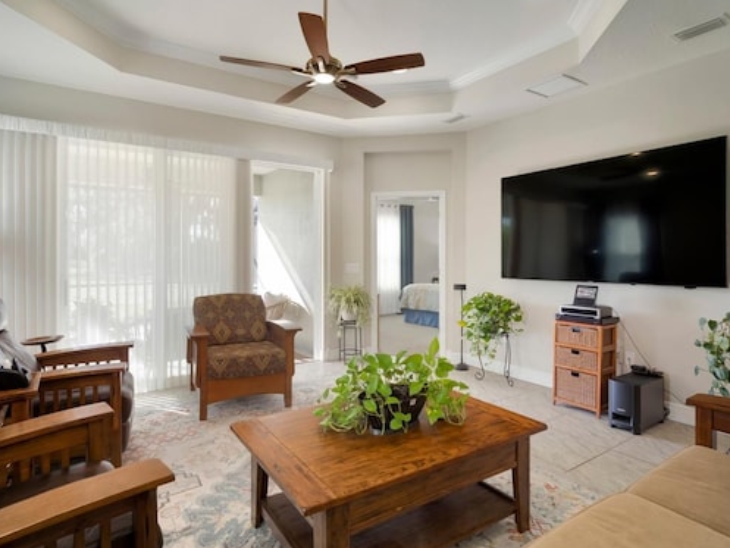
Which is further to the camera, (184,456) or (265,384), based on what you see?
(265,384)

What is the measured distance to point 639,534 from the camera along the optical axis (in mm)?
1184

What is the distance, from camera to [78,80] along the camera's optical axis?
10.9 ft

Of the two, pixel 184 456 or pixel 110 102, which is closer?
pixel 184 456

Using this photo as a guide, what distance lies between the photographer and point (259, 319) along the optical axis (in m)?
3.90

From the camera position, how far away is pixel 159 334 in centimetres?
394

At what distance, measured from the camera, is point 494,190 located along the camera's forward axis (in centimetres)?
459

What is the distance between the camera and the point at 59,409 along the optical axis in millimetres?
2269

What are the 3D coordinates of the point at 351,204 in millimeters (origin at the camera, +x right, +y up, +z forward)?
(-169, 849, 5111)

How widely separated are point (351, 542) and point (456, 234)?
12.6 feet

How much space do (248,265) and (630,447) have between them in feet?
12.0

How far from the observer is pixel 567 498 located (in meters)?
2.18

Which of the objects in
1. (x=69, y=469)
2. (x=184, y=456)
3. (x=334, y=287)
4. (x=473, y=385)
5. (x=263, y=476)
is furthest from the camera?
(x=334, y=287)

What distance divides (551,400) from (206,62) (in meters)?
4.23

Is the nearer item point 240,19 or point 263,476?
point 263,476

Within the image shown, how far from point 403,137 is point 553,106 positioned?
1.65 metres

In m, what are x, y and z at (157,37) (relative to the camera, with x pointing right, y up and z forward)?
(-1.63, 1.85, 3.23)

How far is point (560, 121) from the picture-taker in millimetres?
3979

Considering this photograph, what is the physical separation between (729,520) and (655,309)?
2.48m

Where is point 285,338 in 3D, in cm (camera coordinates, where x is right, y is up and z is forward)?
(-68, -55, 351)

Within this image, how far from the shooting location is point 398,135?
5.00 m

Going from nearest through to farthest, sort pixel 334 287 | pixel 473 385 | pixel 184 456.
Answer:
pixel 184 456
pixel 473 385
pixel 334 287

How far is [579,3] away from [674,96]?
1091 millimetres
